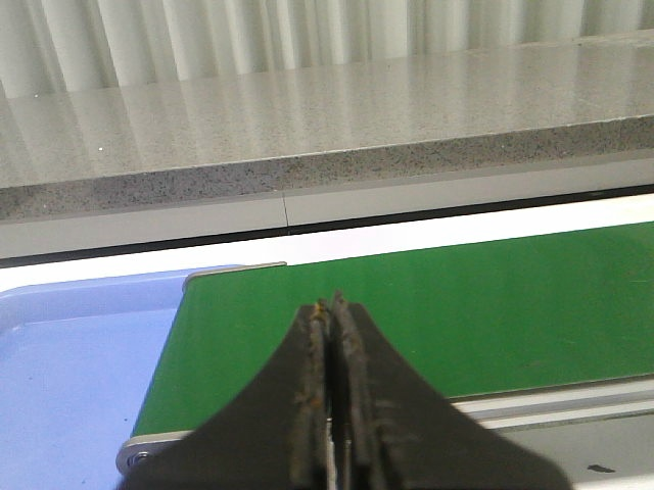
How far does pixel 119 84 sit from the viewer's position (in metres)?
1.041

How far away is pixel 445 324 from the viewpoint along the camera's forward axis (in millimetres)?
303

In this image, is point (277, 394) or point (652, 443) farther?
point (652, 443)

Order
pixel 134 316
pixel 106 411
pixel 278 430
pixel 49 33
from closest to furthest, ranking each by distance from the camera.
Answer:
pixel 278 430 < pixel 106 411 < pixel 134 316 < pixel 49 33

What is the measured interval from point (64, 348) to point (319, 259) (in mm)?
243

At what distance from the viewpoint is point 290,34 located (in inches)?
39.78

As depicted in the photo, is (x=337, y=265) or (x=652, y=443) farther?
(x=337, y=265)

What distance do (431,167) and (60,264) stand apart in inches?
16.95

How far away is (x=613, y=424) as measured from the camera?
0.258 m

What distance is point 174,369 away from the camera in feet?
0.966

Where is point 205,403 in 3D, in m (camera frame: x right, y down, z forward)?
(-0.065, 0.096, 0.267)

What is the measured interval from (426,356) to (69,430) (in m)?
0.249

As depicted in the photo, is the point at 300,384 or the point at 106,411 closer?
the point at 300,384

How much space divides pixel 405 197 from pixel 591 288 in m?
0.280

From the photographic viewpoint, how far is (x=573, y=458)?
26.9cm

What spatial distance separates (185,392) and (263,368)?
0.210 m

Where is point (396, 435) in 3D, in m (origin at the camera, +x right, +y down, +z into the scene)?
(0.009, 0.028, 0.066)

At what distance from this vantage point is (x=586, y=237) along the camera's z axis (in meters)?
0.376

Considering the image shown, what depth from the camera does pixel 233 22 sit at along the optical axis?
0.997 meters

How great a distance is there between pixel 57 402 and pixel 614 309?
382 millimetres

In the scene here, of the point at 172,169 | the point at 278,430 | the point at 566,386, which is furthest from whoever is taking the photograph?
the point at 172,169

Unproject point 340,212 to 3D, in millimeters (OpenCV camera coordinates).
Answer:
(15, -11, 584)

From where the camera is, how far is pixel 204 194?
1.818 ft
